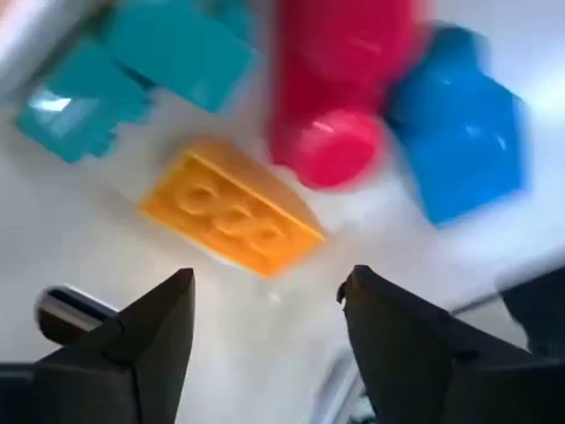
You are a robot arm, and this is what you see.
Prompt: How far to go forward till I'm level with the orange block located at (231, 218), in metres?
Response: 0.030 metres

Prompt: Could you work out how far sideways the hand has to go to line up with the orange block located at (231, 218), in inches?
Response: 0.4 inches to the left

